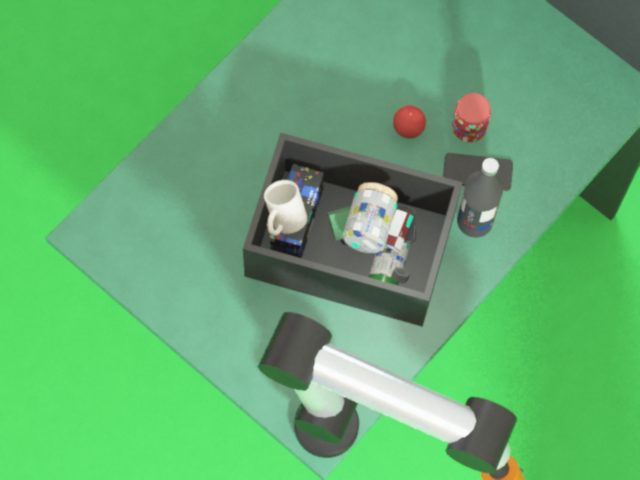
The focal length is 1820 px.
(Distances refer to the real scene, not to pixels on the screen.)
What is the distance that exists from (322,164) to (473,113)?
333 millimetres

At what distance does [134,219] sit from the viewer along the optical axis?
12.409 ft

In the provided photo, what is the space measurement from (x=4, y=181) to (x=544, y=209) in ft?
4.95

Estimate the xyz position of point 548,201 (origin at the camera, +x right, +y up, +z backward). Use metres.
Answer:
(0.478, 0.081, -3.814)

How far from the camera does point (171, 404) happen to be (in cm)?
442.6

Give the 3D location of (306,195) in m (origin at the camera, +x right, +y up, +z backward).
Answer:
(-0.027, 0.090, -3.703)

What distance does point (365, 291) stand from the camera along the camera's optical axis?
3.61 meters

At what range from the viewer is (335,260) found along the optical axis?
3757mm

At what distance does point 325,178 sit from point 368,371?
26.21 inches

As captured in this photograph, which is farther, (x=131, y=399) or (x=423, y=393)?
(x=131, y=399)

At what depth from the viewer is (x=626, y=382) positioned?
4.47 m

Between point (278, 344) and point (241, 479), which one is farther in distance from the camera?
point (241, 479)

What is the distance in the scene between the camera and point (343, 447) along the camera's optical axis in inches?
141.29

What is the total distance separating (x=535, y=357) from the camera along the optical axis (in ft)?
14.71

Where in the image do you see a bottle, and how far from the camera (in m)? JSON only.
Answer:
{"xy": [480, 200], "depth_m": 3.600}

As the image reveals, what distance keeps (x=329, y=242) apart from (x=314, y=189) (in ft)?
0.42

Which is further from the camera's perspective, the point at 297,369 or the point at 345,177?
the point at 345,177

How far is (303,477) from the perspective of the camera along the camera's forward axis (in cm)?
437.0
